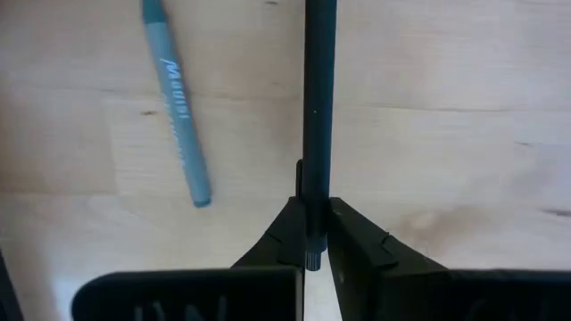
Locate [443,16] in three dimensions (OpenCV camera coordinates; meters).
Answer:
(0.063, -0.059, 0.115)

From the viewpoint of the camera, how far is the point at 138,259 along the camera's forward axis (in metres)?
0.148

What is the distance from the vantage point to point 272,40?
0.372ft

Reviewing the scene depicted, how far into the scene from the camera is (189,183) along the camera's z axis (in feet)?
0.432

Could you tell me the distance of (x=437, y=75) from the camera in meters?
0.124

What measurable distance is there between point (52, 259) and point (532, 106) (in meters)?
0.244

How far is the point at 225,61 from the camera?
11.5 centimetres

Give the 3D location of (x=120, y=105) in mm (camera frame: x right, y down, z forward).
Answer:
(-69, -24, 118)

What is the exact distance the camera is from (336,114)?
12.7 centimetres

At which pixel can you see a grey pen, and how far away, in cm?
(176, 107), 11.7 cm

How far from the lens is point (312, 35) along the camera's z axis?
9.1 centimetres

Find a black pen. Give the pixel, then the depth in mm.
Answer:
[318, 107], 95 mm

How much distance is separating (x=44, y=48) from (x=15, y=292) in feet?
0.421

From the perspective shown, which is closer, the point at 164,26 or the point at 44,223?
the point at 164,26

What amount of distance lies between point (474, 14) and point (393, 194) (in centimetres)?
8.5

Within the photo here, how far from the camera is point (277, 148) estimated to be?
13.1 cm

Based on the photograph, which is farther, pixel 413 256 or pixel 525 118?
pixel 525 118

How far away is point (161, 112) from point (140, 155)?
2.2 centimetres

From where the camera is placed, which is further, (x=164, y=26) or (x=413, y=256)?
(x=164, y=26)
